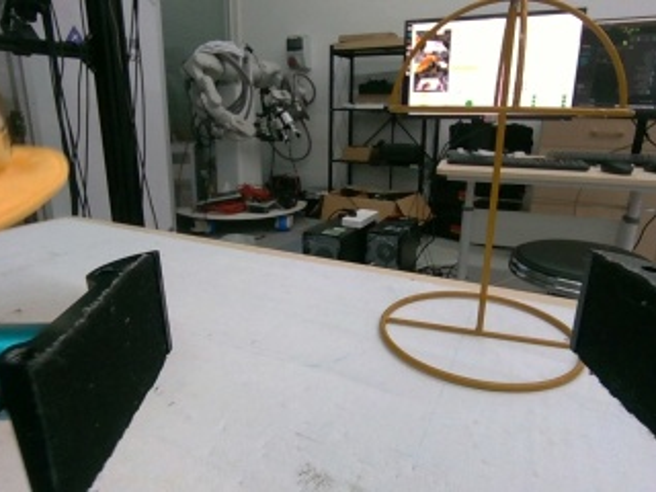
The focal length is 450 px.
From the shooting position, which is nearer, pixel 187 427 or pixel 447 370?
pixel 187 427

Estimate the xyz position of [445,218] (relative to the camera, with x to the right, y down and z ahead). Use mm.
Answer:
(762, -180, 2896)

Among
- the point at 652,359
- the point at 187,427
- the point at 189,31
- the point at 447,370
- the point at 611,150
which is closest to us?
the point at 652,359

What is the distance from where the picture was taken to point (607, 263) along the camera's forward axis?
0.280 ft

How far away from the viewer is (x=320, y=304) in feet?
1.384

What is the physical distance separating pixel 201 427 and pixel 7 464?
9.7cm

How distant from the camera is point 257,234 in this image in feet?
9.863

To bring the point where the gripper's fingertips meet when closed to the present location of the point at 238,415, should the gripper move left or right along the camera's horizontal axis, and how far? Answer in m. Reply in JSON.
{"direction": "left", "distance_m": 0.061}

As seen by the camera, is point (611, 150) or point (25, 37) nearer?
point (25, 37)

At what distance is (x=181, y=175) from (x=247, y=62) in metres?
0.866

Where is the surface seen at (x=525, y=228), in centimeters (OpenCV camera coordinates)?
(79.2, -7.0, 179.1)

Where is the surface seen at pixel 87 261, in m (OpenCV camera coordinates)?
(-0.288, 0.018, 0.526)

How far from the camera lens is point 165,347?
0.299ft

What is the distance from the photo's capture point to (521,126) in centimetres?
242.4

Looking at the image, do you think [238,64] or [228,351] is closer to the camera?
[228,351]

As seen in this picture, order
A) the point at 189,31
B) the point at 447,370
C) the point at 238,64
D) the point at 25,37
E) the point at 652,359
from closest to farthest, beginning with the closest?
the point at 652,359 → the point at 447,370 → the point at 25,37 → the point at 238,64 → the point at 189,31

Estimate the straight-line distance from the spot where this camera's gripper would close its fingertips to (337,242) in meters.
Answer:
1.513

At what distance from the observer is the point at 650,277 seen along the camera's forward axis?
0.077 metres

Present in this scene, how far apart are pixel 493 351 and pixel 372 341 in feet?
0.303

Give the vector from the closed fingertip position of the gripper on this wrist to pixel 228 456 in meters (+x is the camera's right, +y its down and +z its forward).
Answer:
(-0.060, 0.105, 0.122)

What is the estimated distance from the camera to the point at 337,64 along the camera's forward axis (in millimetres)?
3361

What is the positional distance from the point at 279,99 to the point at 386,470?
10.320ft

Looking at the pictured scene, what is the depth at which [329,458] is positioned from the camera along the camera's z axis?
0.768ft

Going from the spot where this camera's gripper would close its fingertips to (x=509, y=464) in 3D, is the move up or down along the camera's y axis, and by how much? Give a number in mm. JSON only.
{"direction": "down", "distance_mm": 108}

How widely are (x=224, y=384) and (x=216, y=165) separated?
297.1cm

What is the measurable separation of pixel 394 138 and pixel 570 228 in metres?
1.872

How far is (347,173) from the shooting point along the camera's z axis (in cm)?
351.7
